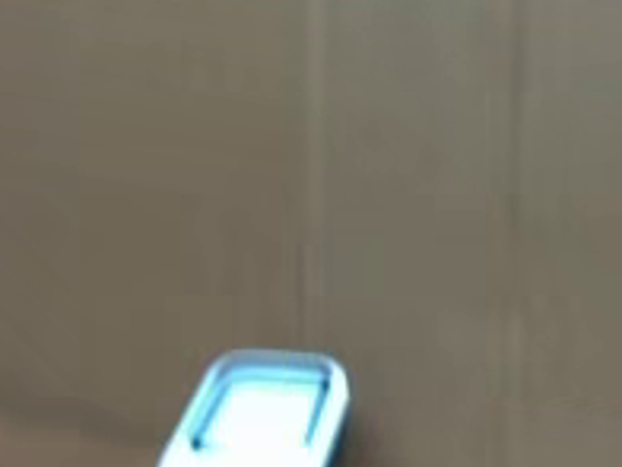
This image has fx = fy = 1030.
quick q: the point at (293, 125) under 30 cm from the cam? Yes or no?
No
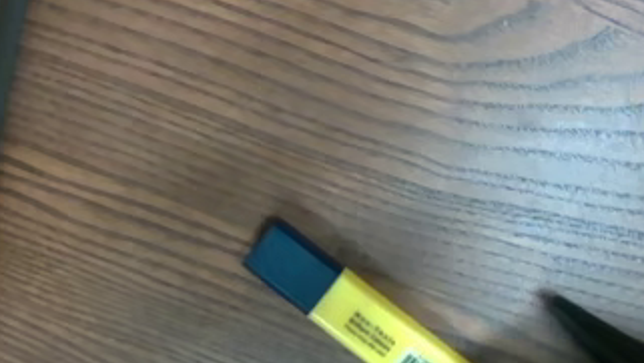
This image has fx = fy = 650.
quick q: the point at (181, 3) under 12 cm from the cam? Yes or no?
No
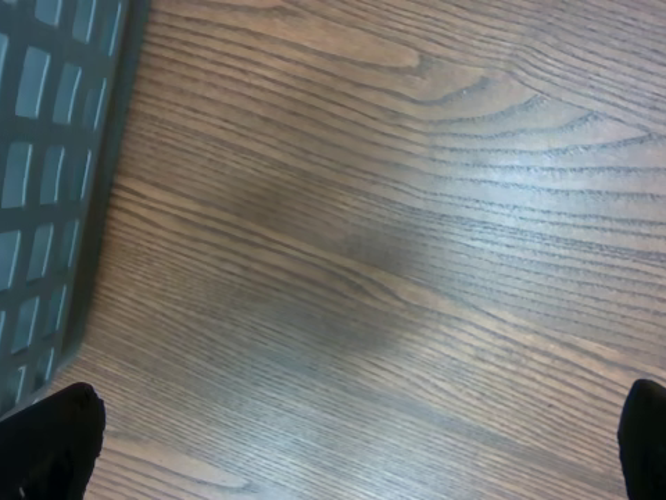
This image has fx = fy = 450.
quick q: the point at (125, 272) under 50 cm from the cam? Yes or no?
Yes
